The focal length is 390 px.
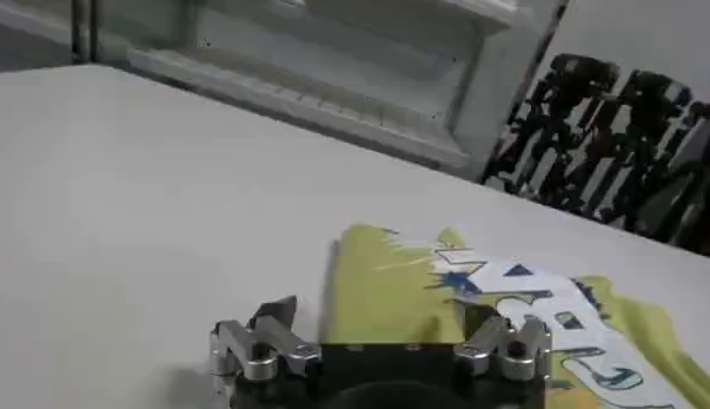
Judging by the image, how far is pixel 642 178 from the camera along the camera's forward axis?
1374 millimetres

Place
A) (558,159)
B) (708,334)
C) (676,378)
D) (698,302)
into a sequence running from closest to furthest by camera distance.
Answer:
(676,378)
(708,334)
(698,302)
(558,159)

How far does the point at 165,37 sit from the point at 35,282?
1162mm

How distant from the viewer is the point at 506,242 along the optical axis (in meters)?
0.420

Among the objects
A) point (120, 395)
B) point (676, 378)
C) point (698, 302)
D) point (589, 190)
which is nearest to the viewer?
point (120, 395)

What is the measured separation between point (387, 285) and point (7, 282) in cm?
21.0

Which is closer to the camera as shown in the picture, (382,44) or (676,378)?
(676,378)

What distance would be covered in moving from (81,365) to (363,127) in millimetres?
882

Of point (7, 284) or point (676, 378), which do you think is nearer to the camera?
point (7, 284)

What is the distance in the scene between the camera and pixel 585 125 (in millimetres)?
1011

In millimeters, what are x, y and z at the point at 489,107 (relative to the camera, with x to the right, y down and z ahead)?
(348, -250, 1012)

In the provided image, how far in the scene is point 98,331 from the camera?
0.573ft

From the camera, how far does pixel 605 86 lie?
970 mm

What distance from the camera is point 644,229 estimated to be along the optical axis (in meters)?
1.362

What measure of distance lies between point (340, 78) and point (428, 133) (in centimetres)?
38.0

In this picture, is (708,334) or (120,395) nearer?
(120,395)

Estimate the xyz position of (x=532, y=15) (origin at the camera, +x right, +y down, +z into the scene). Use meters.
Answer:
(0.413, -0.438, 0.909)

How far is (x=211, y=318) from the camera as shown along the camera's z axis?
20.2 centimetres

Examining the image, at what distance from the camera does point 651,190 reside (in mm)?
1341

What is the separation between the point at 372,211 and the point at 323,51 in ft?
3.409

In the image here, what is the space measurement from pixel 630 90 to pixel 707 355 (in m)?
0.991

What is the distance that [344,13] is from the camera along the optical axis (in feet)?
4.068

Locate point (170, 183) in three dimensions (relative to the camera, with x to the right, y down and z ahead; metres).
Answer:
(-0.150, -0.017, 0.315)
